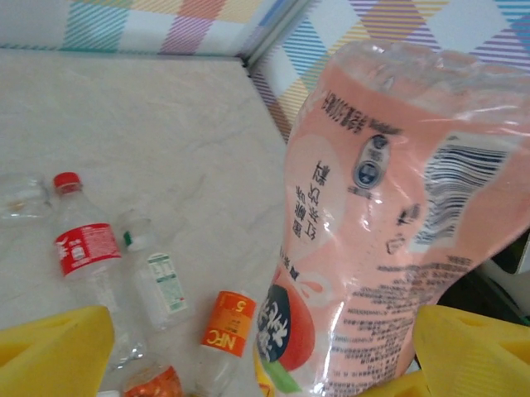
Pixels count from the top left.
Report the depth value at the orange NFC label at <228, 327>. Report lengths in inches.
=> Roughly 16.9 in.
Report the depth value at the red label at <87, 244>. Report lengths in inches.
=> Roughly 14.4 in.
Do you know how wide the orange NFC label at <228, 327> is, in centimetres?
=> 5.7 cm, roughly.
